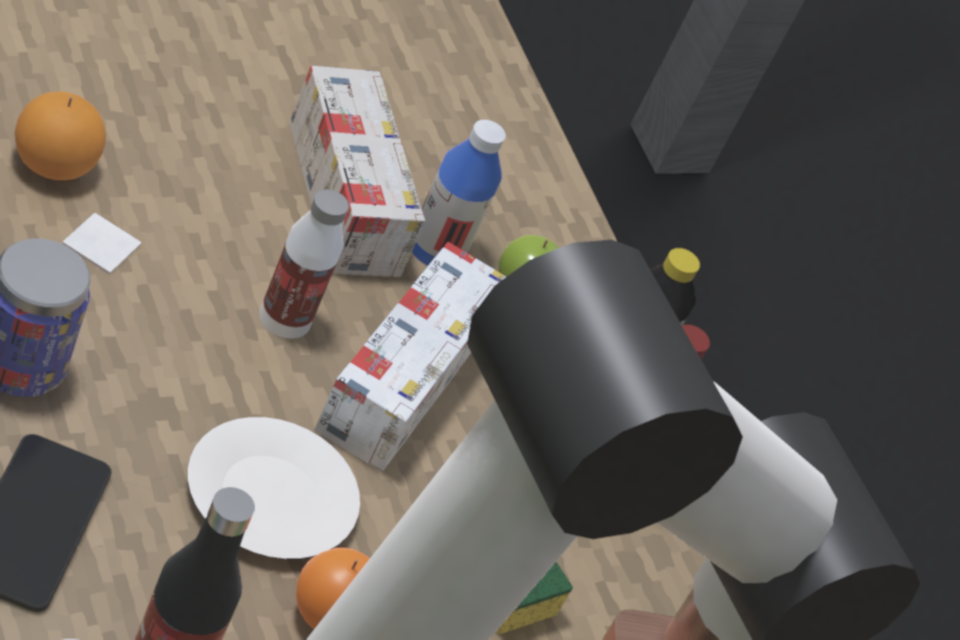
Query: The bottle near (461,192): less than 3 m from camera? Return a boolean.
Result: True
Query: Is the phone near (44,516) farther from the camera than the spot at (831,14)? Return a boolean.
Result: False
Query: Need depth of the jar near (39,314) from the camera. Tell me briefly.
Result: Close to 1.84 m.
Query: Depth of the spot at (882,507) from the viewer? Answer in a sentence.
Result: The camera is 3.35 m from the spot at (882,507).
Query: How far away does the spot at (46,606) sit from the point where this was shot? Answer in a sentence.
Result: It's 1.78 m away.
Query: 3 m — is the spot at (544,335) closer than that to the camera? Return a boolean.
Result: True
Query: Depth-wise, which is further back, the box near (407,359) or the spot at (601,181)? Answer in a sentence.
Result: It would be the spot at (601,181).
